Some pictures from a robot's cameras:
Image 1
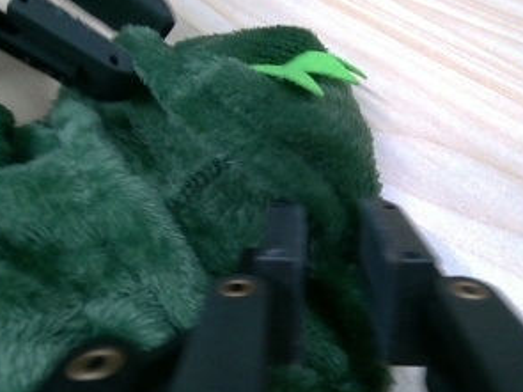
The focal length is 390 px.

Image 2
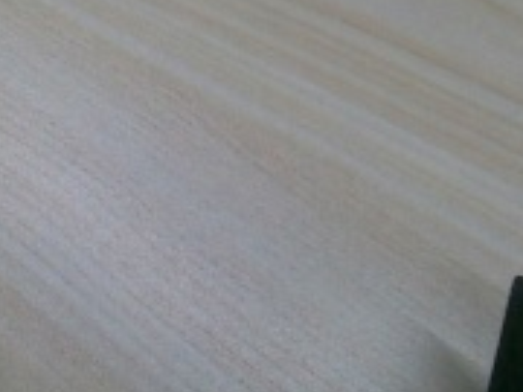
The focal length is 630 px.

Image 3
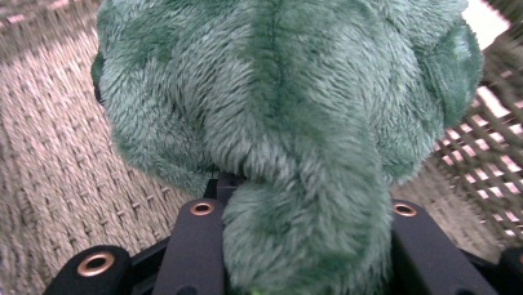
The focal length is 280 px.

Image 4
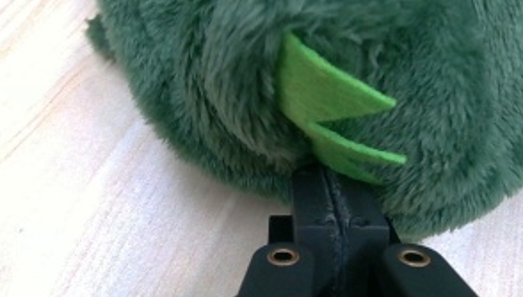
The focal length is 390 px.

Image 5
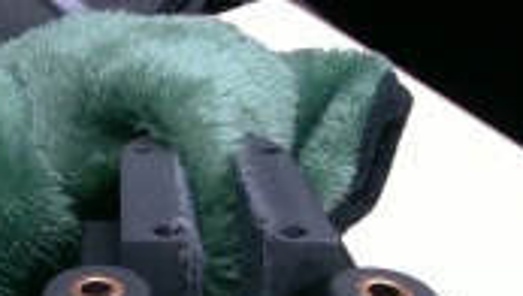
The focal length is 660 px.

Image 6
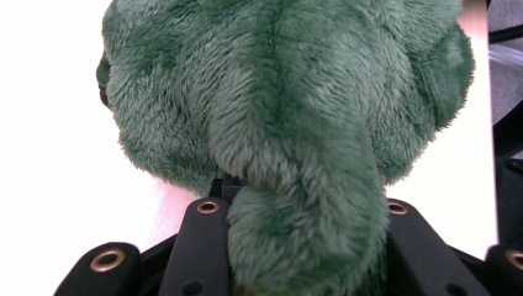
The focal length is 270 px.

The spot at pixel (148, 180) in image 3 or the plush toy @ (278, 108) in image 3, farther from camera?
The spot at pixel (148, 180) in image 3
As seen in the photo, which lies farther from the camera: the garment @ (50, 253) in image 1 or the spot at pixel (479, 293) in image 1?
The garment @ (50, 253) in image 1
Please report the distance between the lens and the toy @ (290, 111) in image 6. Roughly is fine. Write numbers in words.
Seventy millimetres
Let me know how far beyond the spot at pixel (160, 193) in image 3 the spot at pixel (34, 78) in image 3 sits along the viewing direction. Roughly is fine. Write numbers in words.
Twenty-nine millimetres
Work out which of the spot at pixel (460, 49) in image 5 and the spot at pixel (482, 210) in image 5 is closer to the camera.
The spot at pixel (482, 210) in image 5
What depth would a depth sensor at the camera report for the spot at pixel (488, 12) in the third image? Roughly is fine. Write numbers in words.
One hundred seventeen millimetres
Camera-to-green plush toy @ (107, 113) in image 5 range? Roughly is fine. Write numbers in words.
One hundred fourteen millimetres
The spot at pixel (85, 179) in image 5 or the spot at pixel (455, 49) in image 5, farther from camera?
The spot at pixel (455, 49) in image 5
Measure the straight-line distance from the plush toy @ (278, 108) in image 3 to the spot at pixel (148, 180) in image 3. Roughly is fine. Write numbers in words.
One hundred forty-five millimetres
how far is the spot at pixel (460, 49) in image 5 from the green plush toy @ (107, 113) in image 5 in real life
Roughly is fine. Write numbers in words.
One thousand four hundred eighteen millimetres
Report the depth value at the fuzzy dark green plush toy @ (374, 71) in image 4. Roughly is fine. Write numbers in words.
Eighty-eight millimetres
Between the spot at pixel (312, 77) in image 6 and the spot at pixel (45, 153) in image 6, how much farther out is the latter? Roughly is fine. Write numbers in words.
One hundred three millimetres
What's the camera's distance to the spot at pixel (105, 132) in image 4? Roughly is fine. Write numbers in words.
One hundred thirty-seven millimetres
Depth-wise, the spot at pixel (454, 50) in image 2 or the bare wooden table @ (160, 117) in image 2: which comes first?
The bare wooden table @ (160, 117) in image 2
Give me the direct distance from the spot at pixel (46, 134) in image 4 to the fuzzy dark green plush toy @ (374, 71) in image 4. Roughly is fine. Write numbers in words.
One hundred eleven millimetres
